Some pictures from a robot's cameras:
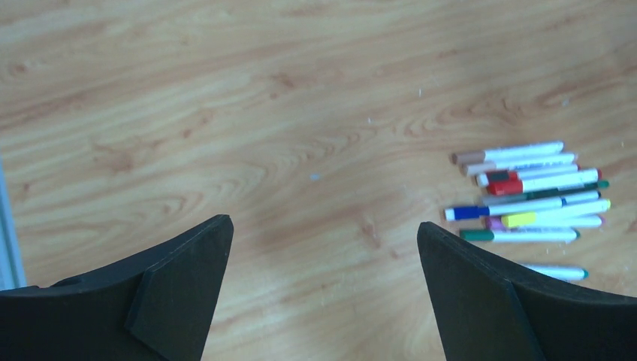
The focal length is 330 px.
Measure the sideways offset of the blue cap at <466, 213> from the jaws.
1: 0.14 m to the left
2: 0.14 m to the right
2
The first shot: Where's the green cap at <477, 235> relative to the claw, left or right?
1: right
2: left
1
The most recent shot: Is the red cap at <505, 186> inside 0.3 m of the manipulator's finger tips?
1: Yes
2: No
1
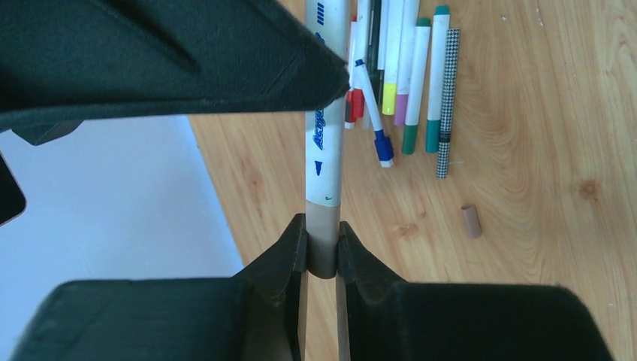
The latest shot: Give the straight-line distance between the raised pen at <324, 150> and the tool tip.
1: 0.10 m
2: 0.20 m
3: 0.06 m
3
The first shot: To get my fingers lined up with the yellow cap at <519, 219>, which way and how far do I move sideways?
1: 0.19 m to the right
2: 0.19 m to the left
1
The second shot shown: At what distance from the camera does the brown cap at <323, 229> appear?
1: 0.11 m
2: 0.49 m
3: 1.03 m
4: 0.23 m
1
